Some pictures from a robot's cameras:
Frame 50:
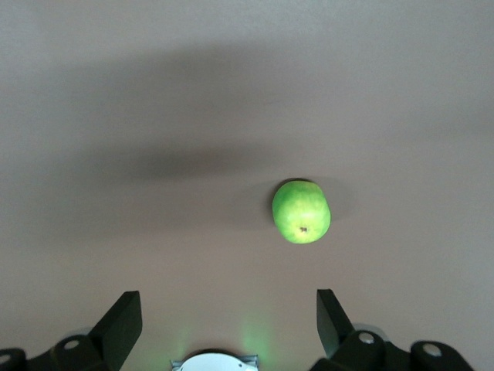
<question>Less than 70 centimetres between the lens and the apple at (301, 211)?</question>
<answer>Yes</answer>
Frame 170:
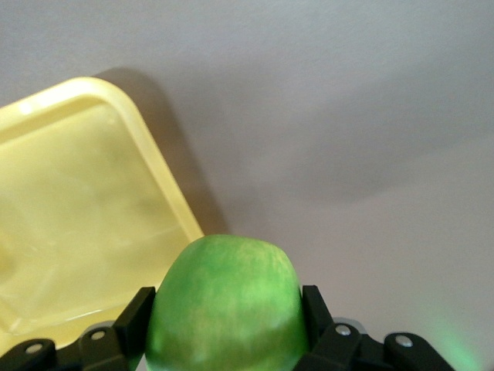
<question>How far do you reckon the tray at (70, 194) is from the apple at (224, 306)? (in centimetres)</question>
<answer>24.1 centimetres</answer>
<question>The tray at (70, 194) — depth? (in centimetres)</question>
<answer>28.9 centimetres</answer>
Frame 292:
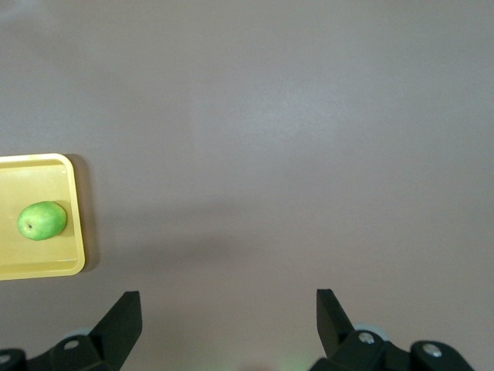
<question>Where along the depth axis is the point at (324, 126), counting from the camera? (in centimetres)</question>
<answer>63.8 centimetres</answer>
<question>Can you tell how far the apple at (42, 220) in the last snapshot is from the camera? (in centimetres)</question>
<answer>59.2 centimetres</answer>
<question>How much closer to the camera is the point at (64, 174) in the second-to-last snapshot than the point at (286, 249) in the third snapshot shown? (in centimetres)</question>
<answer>39.0 centimetres</answer>
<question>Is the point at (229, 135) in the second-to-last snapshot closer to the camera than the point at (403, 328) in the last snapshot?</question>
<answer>Yes</answer>
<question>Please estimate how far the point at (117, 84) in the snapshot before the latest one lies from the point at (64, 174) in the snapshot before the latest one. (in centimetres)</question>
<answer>10.4 centimetres</answer>
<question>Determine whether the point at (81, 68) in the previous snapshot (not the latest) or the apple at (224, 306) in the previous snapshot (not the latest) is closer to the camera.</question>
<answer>The apple at (224, 306) in the previous snapshot (not the latest)</answer>
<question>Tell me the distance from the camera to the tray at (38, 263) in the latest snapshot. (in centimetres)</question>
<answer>66.8 centimetres</answer>
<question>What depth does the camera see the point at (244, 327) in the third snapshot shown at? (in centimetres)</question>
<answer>69.2 centimetres</answer>
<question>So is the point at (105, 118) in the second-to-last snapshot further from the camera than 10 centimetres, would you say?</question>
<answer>Yes</answer>
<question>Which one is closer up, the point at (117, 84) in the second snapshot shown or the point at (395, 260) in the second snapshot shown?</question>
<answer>The point at (117, 84) in the second snapshot shown</answer>
